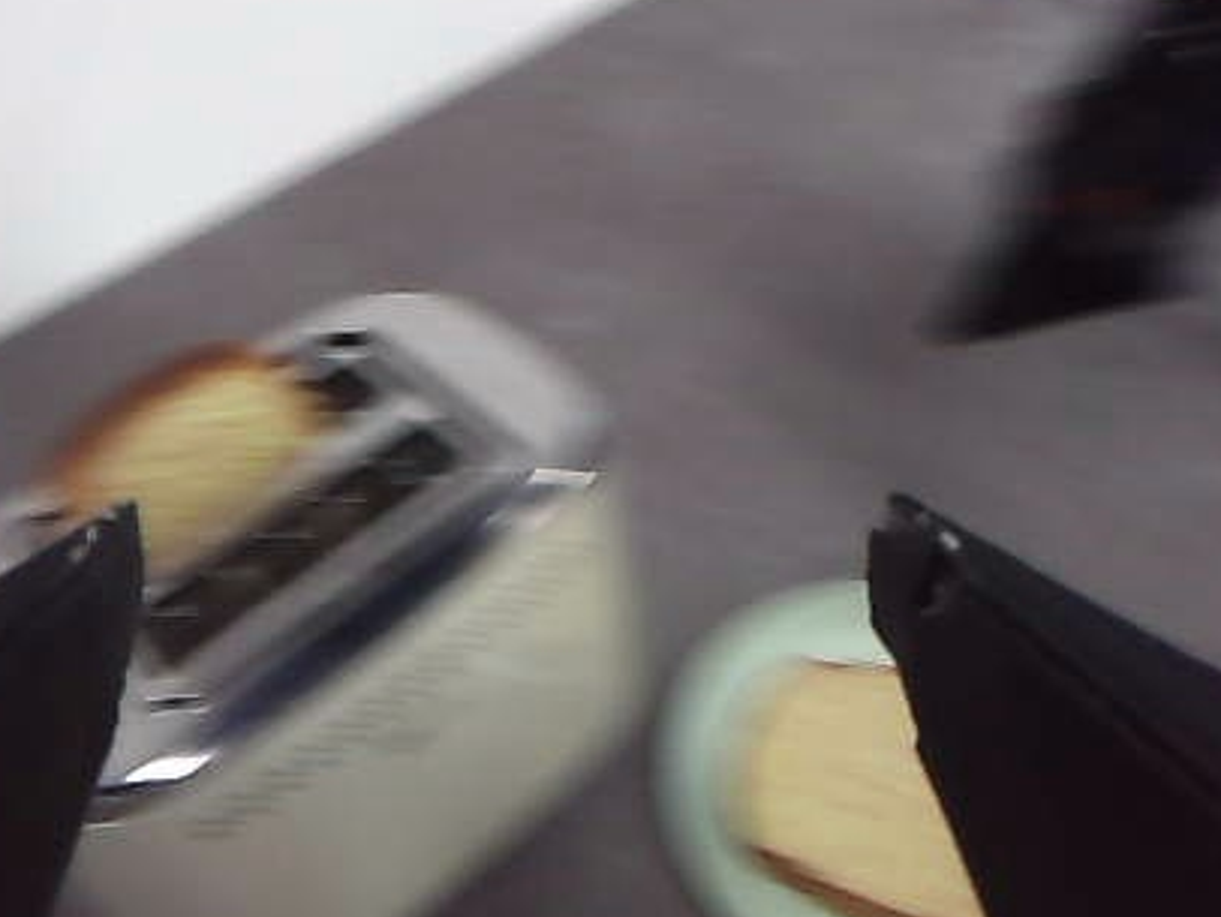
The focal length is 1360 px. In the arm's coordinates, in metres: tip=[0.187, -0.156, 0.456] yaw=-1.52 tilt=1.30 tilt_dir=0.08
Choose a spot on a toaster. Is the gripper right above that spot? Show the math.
Toaster: pixel (398, 723)
Where the gripper would land: below the picture
Offset right in the picture ≈ -0.081 m
Offset up in the picture ≈ 0.215 m
Picture right, in the arm's axes = (cos(yaw), sin(yaw)) = (cos(-1.52), sin(-1.52)) = (0.051, -0.999)
Picture up, in the arm's axes = (-sin(yaw), cos(yaw)) = (0.999, 0.051)
Move = offset right × picture right + offset up × picture up = -0.081 × (0.051, -0.999) + 0.215 × (0.999, 0.051) = (0.211, 0.092) m
Target = tip + move = (0.187, -0.156) + (0.211, 0.092) = (0.398, -0.064) m
Length of the move = √(0.211² + 0.092²) = 0.230 m
Lined up (within 0.02 m)? 0.230 ≥ 0.02, so no
